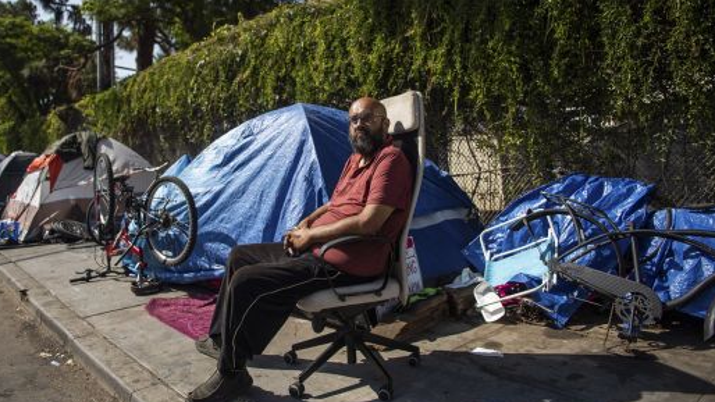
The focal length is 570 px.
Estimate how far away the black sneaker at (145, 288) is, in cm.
579.3
